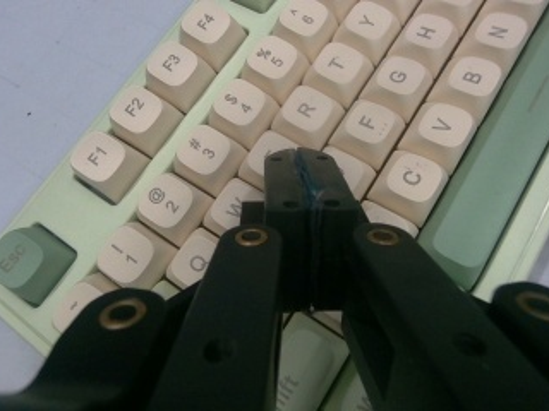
- Say the depth of pixel (345, 278).
- Depth: 0.084 meters.
- Say the depth of pixel (337, 386).
- Depth: 0.093 meters.
- Say the depth of pixel (148, 113).
- Depth: 0.117 meters.
- Say the depth of the keyboard at (392, 77).
- Depth: 0.114 meters.
- Say the depth of pixel (376, 256).
- Depth: 0.071 meters.
- Say the depth of pixel (223, 199).
- Depth: 0.109 meters.
- Please estimate how far pixel (337, 386) lies from the keyboard at (392, 77).
- Close to 0.090 meters.
- Need depth of pixel (500, 62) from the camera.
- 0.112 meters.
